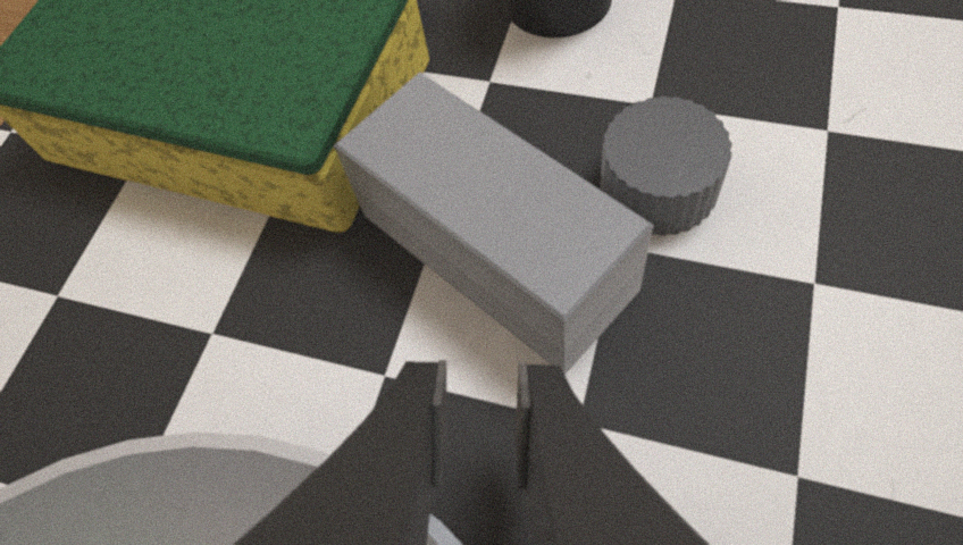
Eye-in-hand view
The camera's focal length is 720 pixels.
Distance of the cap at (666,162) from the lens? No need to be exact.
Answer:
18cm
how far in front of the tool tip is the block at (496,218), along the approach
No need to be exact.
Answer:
3cm
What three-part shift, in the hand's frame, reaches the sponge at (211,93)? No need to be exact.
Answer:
Left: 7cm, up: 5cm and forward: 6cm
